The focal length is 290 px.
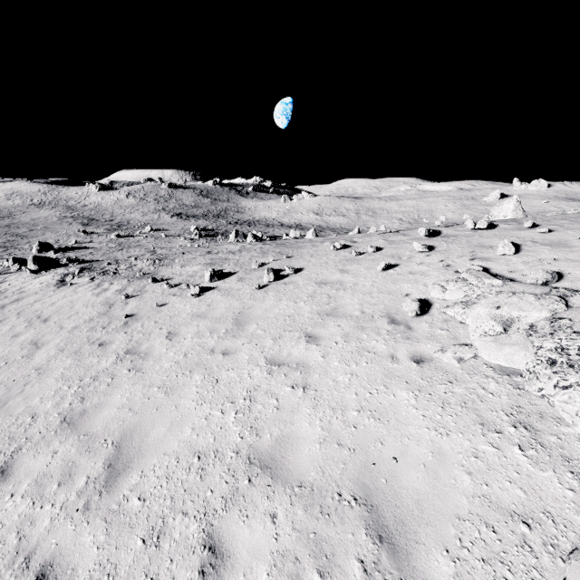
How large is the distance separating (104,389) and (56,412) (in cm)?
90

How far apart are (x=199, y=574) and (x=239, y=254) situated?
14.8 metres

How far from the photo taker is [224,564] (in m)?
3.28

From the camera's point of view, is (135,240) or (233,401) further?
(135,240)

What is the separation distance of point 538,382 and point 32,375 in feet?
35.2

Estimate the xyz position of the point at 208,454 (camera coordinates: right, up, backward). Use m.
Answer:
(-1.28, -2.59, -4.57)

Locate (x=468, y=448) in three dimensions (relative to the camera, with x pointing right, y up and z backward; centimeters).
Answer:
(237, -209, -383)

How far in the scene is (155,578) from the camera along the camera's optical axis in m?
3.26

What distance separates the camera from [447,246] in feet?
34.0

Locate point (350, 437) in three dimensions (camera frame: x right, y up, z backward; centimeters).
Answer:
(90, -220, -433)

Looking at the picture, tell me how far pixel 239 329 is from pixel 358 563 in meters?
5.54

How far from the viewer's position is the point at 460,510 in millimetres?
3260

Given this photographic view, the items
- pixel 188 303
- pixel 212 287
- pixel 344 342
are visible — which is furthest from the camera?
pixel 212 287

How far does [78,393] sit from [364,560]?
6497mm

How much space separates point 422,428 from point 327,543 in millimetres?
1972

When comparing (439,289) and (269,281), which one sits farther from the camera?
(269,281)

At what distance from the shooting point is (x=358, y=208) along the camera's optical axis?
7481cm

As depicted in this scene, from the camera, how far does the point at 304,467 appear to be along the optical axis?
4.08 m

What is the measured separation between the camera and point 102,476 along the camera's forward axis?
451 centimetres

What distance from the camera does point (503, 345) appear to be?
4859 millimetres

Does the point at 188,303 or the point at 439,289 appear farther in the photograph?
the point at 188,303

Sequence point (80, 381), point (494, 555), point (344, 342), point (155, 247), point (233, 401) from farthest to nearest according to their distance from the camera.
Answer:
point (155, 247), point (80, 381), point (344, 342), point (233, 401), point (494, 555)

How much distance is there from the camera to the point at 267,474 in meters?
4.10
